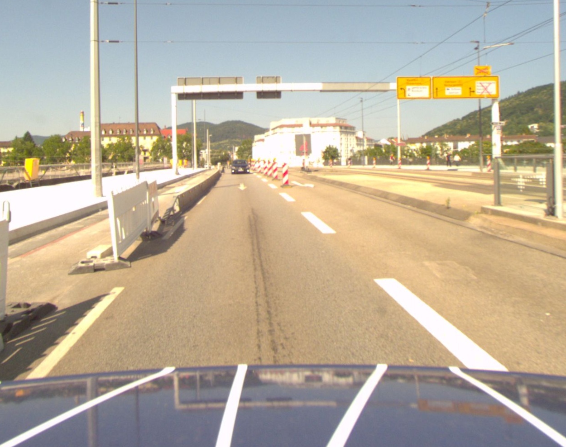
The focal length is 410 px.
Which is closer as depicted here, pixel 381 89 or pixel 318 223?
pixel 318 223

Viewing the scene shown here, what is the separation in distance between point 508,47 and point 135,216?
15.2 metres

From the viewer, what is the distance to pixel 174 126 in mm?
34183

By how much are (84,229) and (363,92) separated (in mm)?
31037

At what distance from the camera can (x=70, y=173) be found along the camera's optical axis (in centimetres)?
2460

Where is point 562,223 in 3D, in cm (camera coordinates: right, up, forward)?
(444, 6, 720)

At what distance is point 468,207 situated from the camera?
1128cm

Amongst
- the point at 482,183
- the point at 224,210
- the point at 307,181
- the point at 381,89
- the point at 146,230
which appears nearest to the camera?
the point at 146,230

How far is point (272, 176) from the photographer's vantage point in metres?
30.2

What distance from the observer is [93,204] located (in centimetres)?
1328

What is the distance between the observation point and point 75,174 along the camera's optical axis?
2554 centimetres

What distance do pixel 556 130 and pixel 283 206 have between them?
7.92 meters

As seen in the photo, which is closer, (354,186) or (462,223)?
(462,223)

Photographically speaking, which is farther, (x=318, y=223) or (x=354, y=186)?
(x=354, y=186)

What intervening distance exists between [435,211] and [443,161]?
163ft

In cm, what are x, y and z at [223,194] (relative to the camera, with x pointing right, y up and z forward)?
(-274, 132, 1828)

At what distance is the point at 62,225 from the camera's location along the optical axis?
10.4m

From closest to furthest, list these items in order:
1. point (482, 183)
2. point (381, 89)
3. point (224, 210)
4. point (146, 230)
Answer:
1. point (146, 230)
2. point (224, 210)
3. point (482, 183)
4. point (381, 89)

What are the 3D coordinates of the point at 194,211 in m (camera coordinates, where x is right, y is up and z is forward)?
(-2.82, 0.39, 12.70)

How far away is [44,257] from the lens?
713cm

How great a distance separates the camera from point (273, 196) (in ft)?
55.5

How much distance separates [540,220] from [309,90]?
96.9ft

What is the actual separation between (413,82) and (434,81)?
73.8 inches
